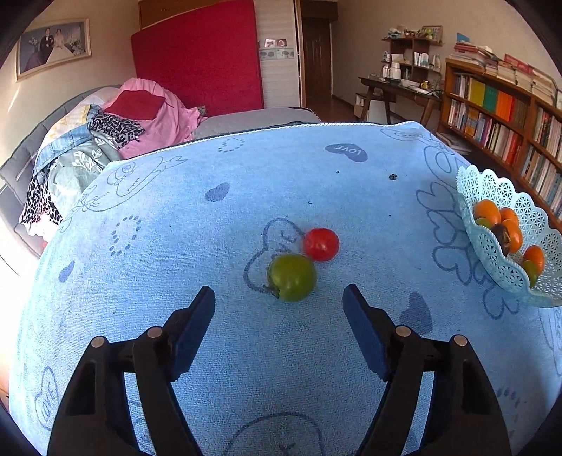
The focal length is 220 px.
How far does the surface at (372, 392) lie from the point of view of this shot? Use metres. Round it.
0.10 m
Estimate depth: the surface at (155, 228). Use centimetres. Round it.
22 cm
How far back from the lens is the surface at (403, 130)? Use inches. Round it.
16 in
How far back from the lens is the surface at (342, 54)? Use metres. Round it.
3.19 m
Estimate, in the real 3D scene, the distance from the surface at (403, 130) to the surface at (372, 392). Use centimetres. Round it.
51 cm
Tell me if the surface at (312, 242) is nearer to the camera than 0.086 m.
no
